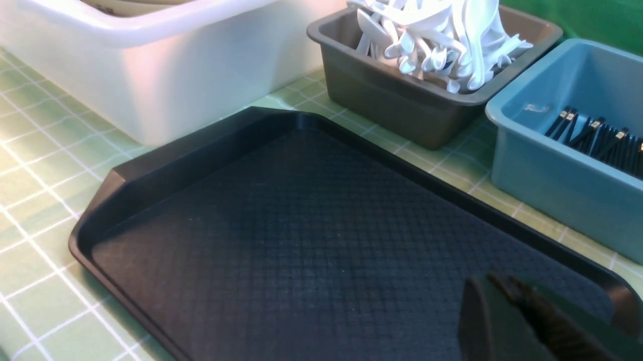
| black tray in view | Yes |
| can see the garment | No |
